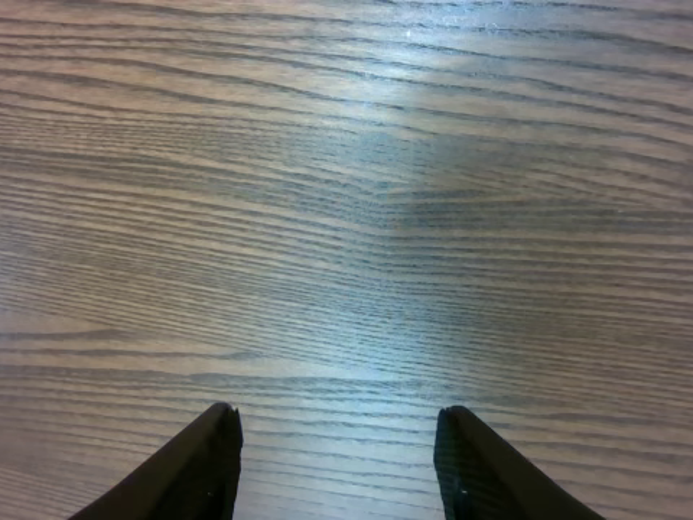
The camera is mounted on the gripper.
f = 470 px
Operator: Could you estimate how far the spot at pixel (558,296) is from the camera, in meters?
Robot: roughly 0.192 meters
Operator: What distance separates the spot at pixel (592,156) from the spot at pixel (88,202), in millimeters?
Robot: roughly 218 millimeters
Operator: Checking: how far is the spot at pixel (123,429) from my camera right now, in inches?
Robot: roughly 10.5 inches
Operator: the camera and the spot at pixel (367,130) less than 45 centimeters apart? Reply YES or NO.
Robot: YES
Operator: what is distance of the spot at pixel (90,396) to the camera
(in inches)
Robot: roughly 10.3 inches
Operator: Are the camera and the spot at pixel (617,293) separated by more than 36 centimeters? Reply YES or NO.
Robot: NO
